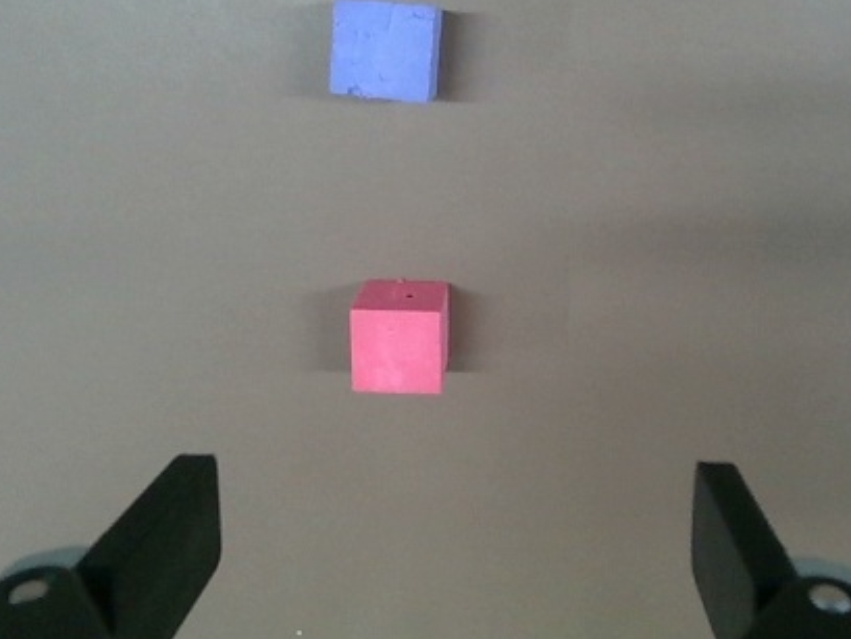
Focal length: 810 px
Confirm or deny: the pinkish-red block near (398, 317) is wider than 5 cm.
Yes.
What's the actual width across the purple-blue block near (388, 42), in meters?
0.065 m.
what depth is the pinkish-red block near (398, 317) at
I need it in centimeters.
52.9 cm.
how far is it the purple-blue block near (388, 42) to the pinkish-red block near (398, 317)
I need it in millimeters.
177 mm.
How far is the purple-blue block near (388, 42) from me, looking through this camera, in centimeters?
49.1 cm.
